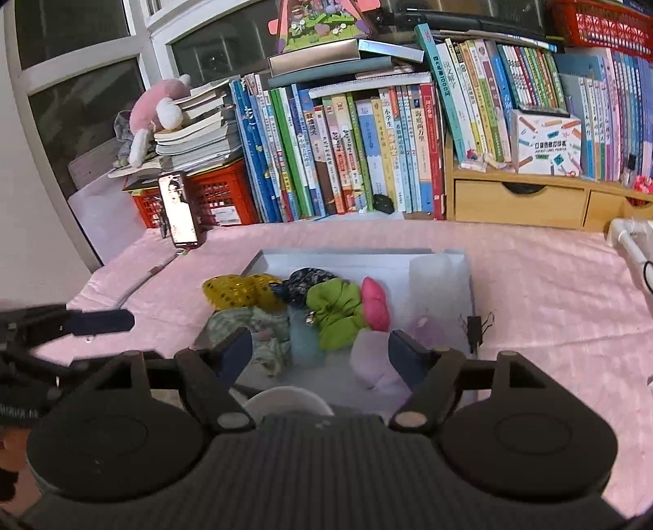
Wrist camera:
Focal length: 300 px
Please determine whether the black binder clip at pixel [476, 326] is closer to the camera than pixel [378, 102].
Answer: yes
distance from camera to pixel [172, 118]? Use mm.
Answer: 510
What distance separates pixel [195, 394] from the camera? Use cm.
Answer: 6.5
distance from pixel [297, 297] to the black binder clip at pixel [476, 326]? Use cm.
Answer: 19.4
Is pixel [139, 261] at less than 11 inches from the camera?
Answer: no
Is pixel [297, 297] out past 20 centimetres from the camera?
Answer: yes
